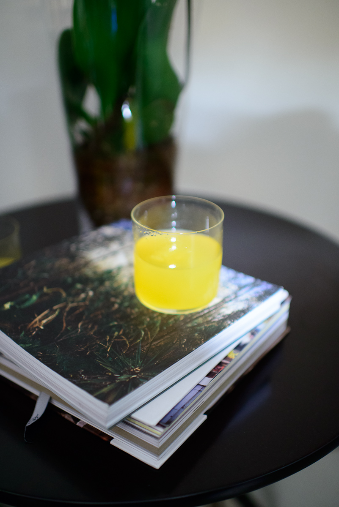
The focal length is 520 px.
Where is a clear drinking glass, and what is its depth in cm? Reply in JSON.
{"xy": [176, 253], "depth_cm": 44.1}
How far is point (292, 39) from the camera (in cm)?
86.2
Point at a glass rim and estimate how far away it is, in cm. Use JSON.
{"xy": [172, 198], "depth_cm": 50.5}
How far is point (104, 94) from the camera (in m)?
0.620
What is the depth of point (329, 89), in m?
0.878
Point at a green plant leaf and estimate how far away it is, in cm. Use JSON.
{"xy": [70, 78], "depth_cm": 63.8}
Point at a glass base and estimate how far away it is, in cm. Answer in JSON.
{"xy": [171, 309], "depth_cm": 45.8}
